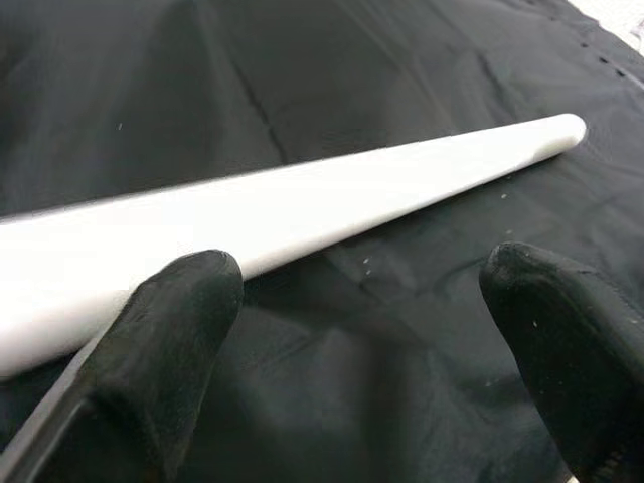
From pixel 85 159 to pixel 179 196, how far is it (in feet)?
0.137

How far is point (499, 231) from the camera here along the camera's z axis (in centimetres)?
19.4

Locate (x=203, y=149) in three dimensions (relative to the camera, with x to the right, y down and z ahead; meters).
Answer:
(-0.048, -0.035, 0.157)

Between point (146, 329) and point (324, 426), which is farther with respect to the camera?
point (324, 426)

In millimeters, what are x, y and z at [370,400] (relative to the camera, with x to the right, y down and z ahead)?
(13, 49, 123)

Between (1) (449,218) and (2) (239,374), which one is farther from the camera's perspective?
(1) (449,218)

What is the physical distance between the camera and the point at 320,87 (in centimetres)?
20.5

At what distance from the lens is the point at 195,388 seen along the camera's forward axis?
7.5 cm

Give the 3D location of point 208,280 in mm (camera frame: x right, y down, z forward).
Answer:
(-23, 8, 79)

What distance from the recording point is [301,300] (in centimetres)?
13.7

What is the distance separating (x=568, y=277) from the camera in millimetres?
72

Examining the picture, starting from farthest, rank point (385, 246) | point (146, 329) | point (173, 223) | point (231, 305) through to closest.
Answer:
point (385, 246) > point (173, 223) > point (231, 305) > point (146, 329)

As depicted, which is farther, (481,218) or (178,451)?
(481,218)

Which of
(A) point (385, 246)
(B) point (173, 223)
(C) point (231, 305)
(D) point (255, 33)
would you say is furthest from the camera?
(D) point (255, 33)

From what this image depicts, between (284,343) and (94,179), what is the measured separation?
83 millimetres

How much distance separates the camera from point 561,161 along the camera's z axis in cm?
25.8

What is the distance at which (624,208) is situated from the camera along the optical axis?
241 millimetres

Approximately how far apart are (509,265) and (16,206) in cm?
13.8

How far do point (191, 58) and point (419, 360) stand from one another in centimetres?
16.1

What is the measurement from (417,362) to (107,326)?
3.82 inches

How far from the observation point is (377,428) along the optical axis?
4.65 inches

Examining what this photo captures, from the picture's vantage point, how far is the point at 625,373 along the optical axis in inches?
2.29

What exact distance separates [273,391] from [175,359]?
0.054 metres
